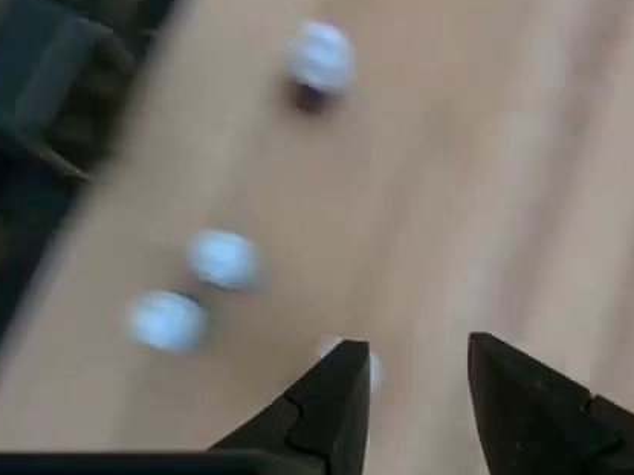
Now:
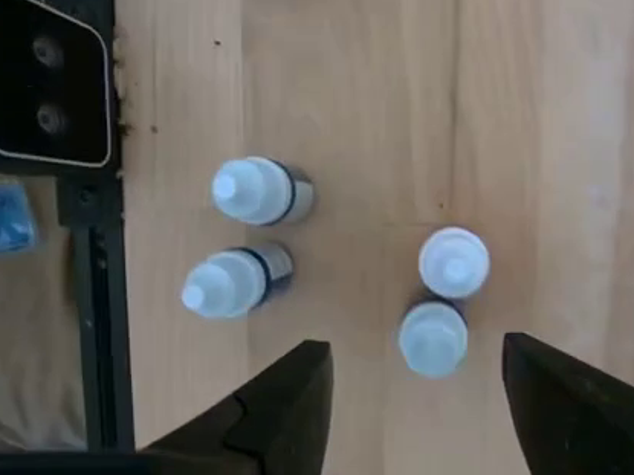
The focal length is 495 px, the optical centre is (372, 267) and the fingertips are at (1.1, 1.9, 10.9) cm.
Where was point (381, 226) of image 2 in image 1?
[298, 321]
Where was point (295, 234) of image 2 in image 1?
[222, 301]
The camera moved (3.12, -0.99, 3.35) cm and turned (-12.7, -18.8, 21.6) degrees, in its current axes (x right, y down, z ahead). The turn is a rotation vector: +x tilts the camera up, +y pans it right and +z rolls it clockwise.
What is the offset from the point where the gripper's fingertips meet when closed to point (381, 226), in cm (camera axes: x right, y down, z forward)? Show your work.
Same point in image 1: (298, 321)
Lens distortion: small
Without the rotation = (298, 321) rotated by (12.7, 18.8, -21.6) degrees = (463, 205)
Parallax in x = 463 - 381 = 82 px
Pixels from centre = 463 - 372 = 91 px
Depth = (focal length × move right - pixels from centre × move ahead) / parallax = (495 × 3.12 - 91 × 3.35) / 82 = (1544.4 - 304.85) / 82 = 1239.55 / 82 = 15.1 cm
Right of the camera = (x - centre x) × depth / focal length = (381 - 372) × 15.1 / 495 = 0.3 cm
Down from the camera = (y - centre y) × depth / focal length = (226 - 267) × 15.1 / 495 = -1.3 cm
Offset = (right, down, depth) - fingertips = (0.3, -1.3, 15.1) - (1.1, 1.9, 10.9) = (-0.8, -3.2, 4.2) cm
Between the fingers? no
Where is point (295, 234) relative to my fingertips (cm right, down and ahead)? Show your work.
Same point in image 1: (222, 301)
Lens distortion: small
Without the rotation = (222, 301) rotated by (12.7, 18.8, -21.6) degrees = (387, 214)
Parallax in x = 387 - 295 = 92 px
Pixels from centre = 387 - 372 = 15 px
Depth = (focal length × move right - pixels from centre × move ahead) / parallax = (495 × 3.12 - 15 × 3.35) / 92 = (1544.4 - 50.25) / 92 = 1494.15 / 92 = 16.2 cm
Right of the camera = (x - centre x) × depth / focal length = (295 - 372) × 16.2 / 495 = -2.5 cm
Down from the camera = (y - centre y) × depth / focal length = (234 - 267) × 16.2 / 495 = -1.1 cm
Offset = (right, down, depth) - fingertips = (-2.5, -1.1, 16.2) - (1.1, 1.9, 10.9) = (-3.6, -3.0, 5.3) cm
Between the fingers? no
